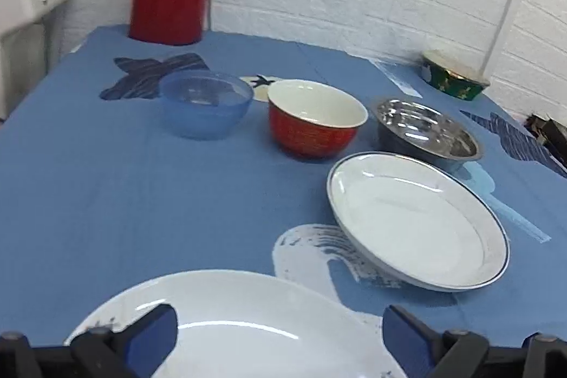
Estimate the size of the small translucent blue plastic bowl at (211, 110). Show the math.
True span ≈ 8.7 cm
Edge pixels: (161, 104), (249, 104)
Apparent span = 249 - 161 = 88 px
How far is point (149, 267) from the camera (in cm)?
26.0
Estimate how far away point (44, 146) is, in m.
0.332
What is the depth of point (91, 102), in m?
0.415
